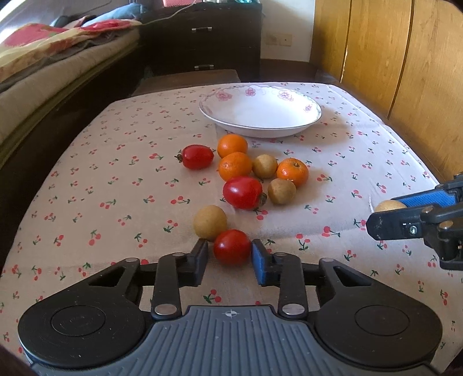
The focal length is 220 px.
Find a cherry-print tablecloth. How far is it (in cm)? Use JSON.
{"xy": [116, 187], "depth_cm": 21.9}
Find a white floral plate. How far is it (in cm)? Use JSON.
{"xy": [260, 113], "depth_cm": 32.9}
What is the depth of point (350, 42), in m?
0.746
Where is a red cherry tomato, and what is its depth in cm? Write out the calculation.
Position in the image: (232, 246)
Opposite edges: (232, 229), (232, 265)
Size in the image = 265 - 229 = 36 px
Real size ≈ 2.6 cm
Depth = focal length · real size / size in the image = 220 · 2.6 / 36 = 15.9 cm
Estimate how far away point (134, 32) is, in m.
0.647
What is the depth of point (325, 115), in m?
0.341
